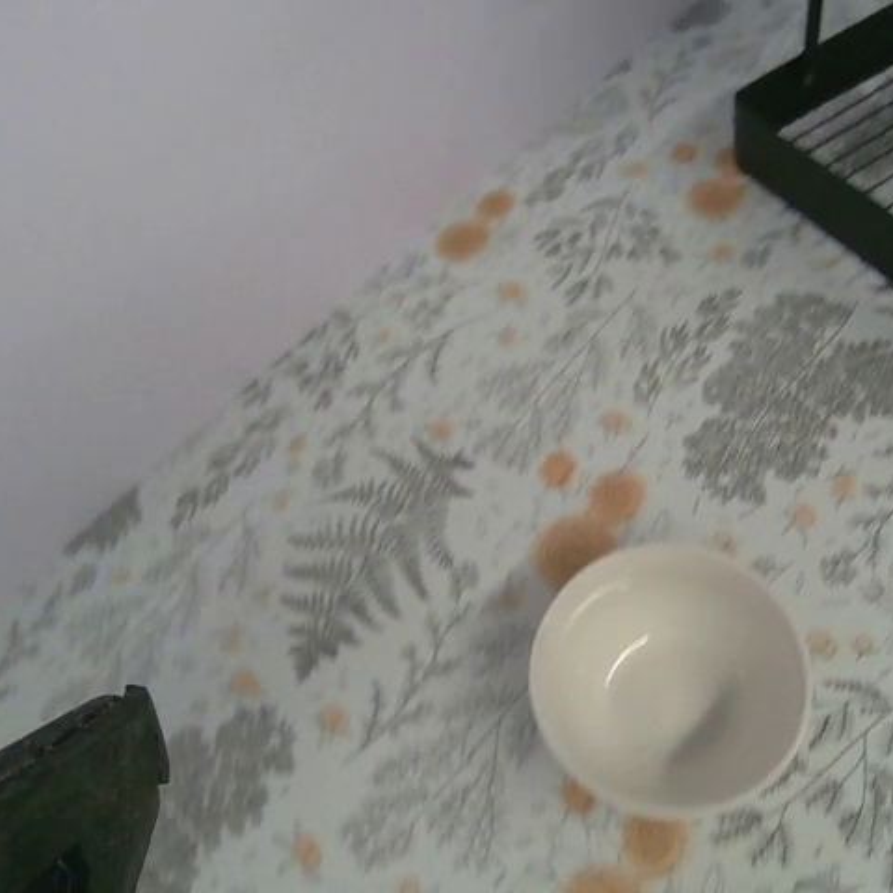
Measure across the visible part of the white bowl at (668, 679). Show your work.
Actual size ~ 11.5 cm
Edge pixels: (579, 571), (757, 794)
Apparent size = sqrt((757 - 579)**2 + (794 - 571)**2) = 285 px
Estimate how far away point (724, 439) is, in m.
0.45
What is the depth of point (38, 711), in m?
0.45
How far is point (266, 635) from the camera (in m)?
0.45
